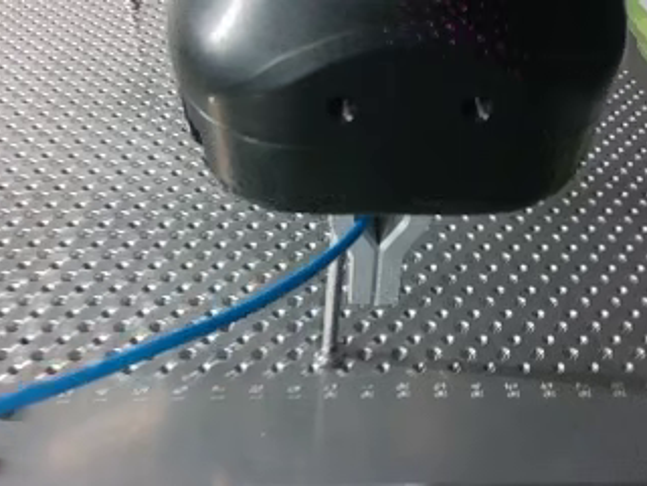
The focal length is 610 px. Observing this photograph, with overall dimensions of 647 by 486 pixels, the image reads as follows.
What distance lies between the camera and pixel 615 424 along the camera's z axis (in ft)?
1.053

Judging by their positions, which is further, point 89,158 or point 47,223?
point 89,158

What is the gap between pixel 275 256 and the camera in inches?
15.92

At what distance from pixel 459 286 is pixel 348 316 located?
7.7 centimetres

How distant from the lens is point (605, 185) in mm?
480

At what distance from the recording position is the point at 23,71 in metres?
0.572

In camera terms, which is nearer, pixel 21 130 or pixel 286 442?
pixel 286 442

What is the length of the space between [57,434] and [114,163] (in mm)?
233

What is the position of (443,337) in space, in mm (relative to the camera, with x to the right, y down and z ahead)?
(71, 56, 360)

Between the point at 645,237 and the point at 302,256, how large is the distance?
0.243 meters

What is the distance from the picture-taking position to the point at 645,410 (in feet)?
1.077

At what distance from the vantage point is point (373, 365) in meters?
0.342

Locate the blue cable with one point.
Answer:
(146, 353)

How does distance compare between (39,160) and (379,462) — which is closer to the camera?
(379,462)

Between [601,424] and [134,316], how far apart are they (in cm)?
26.6

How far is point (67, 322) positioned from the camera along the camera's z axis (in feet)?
1.167

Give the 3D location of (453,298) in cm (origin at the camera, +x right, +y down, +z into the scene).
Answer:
(8.2, 3.5, 38.4)

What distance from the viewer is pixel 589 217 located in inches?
17.64
